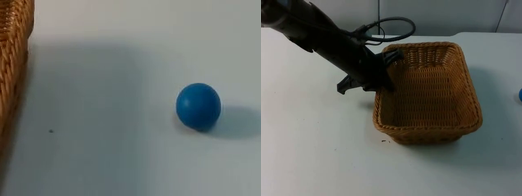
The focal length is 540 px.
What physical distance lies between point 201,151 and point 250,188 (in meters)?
0.060

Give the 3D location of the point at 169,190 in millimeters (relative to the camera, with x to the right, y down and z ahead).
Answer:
(34, 81, 467)

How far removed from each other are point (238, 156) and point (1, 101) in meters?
0.217

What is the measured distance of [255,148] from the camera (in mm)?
494

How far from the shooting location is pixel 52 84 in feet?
1.901

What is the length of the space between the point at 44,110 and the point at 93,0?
0.628 ft

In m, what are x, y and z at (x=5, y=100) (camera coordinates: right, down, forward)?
(-0.110, 0.003, 0.492)

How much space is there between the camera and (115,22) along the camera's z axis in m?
0.649

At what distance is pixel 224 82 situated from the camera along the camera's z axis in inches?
22.12

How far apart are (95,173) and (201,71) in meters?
0.169

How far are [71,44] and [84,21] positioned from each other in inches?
1.66

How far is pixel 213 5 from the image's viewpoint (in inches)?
25.99

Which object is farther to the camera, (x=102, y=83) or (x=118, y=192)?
(x=102, y=83)

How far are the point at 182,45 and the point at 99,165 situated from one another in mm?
186

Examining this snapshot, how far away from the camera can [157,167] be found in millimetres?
487

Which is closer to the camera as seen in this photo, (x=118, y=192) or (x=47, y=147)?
(x=118, y=192)

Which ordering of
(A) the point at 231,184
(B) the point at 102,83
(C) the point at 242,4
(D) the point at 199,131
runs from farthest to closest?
(C) the point at 242,4, (B) the point at 102,83, (D) the point at 199,131, (A) the point at 231,184

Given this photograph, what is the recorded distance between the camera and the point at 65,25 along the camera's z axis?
0.652m

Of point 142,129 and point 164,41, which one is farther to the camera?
point 164,41

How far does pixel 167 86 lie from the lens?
0.565 m

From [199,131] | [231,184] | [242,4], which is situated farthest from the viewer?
[242,4]

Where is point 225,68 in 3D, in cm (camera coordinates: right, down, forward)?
(10.1, -3.2, 57.7)

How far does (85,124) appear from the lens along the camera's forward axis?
0.534 meters
